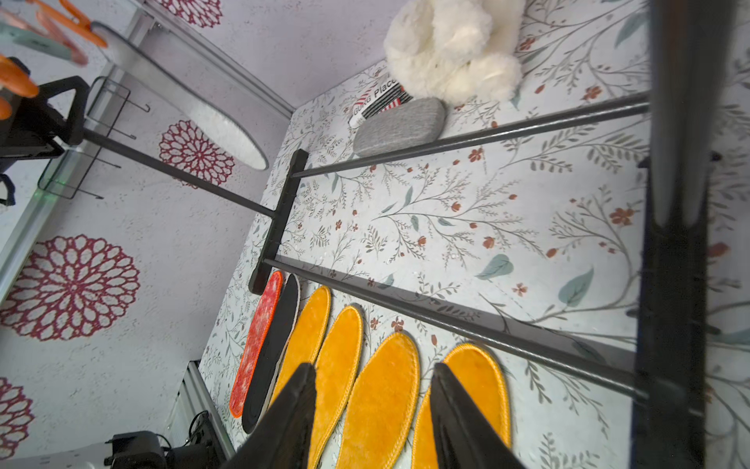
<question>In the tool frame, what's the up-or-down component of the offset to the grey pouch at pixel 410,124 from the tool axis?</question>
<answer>Looks like 5 centimetres up.</answer>
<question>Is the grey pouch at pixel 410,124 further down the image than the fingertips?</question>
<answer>No.</answer>
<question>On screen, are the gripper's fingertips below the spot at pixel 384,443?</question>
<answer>No.</answer>
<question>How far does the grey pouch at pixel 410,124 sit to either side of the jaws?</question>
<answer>It's 5 centimetres right.</answer>
